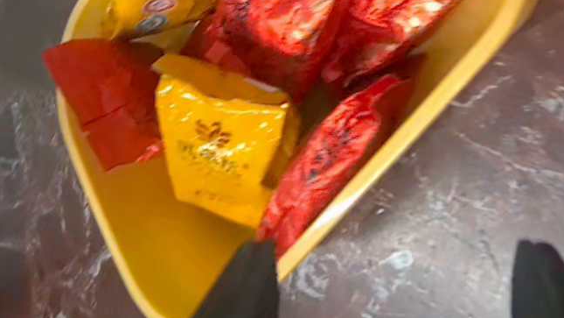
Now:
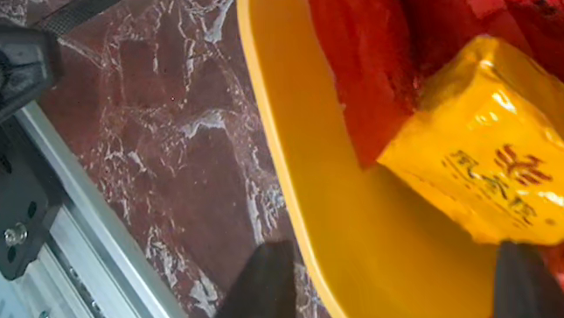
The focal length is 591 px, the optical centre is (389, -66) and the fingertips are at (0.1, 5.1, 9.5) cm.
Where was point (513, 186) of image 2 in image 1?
[218, 151]
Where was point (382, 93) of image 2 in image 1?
[124, 123]
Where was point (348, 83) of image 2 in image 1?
[92, 119]
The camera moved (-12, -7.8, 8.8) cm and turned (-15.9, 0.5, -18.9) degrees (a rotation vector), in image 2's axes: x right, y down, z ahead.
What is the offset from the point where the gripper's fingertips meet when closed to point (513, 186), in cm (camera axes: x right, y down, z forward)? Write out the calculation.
Match in image 1: (218, 151)
Lens distortion: small
With the camera's turn undone = (218, 151) rotated by (15.9, -0.5, 18.9) degrees = (188, -82)
Parallax in x = 188 - 513 = -325 px
Pixels from centre = 188 - 389 = -201 px
Depth = (focal length * move right - pixels from centre * move ahead) / parallax = (591 * (-12) - (-201) * 8.8) / (-325) = (-7092 - (-1768.8)) / (-325) = -5323.2 / (-325) = 16.4 cm
Right of the camera: about 3.5 cm
Down from the camera: about 6.5 cm
From the fingertips = (right, down, depth) - fingertips = (3.5, 6.5, 16.4) - (0.1, 5.1, 9.5) = (3.4, 1.4, 6.9) cm
Between the fingers? no
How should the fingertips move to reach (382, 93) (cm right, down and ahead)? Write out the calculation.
Match in image 1: (124, 123)
Lens distortion: small
With the camera's turn undone = (124, 123) rotated by (15.9, -0.5, 18.9) degrees = (106, -137)
Parallax in x = 106 - 382 = -276 px
Pixels from centre = 106 - 389 = -283 px
Depth = (focal length * move right - pixels from centre * move ahead) / parallax = (591 * (-12) - (-283) * 8.8) / (-276) = (-7092 - (-2490.4)) / (-276) = -4601.6 / (-276) = 16.7 cm
Right of the camera: about -0.2 cm
Down from the camera: about 4.2 cm
From the fingertips = (right, down, depth) - fingertips = (-0.2, 4.2, 16.7) - (0.1, 5.1, 9.5) = (-0.3, -0.9, 7.2) cm
Between the fingers? no
